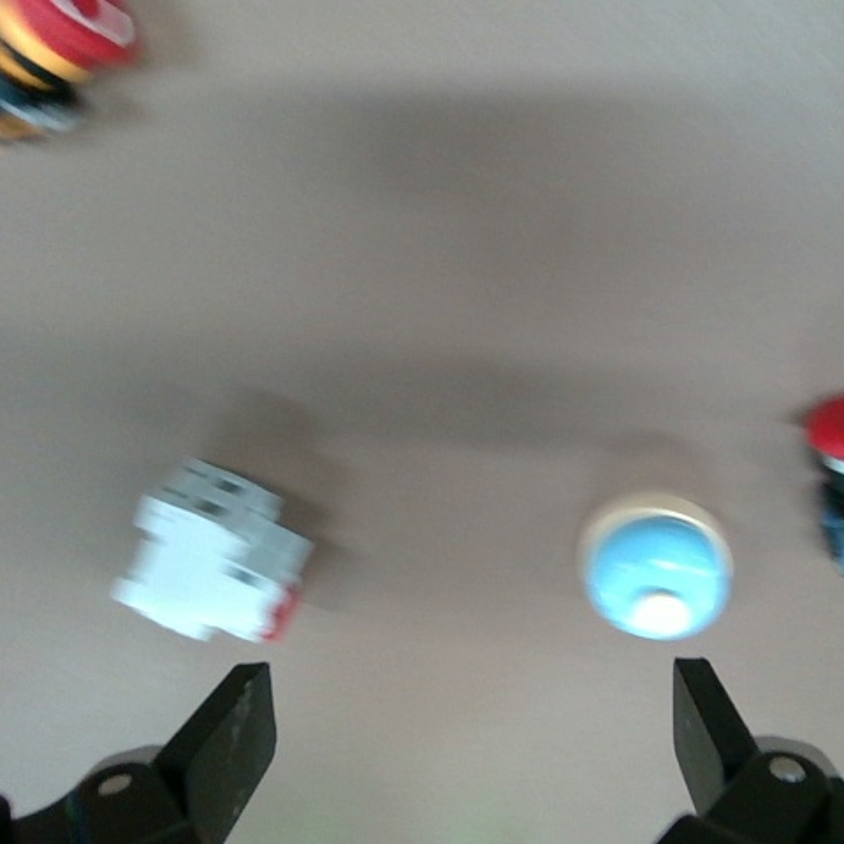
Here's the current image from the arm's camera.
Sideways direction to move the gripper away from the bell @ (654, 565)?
Left.

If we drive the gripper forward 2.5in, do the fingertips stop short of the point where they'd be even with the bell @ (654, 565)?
Yes.

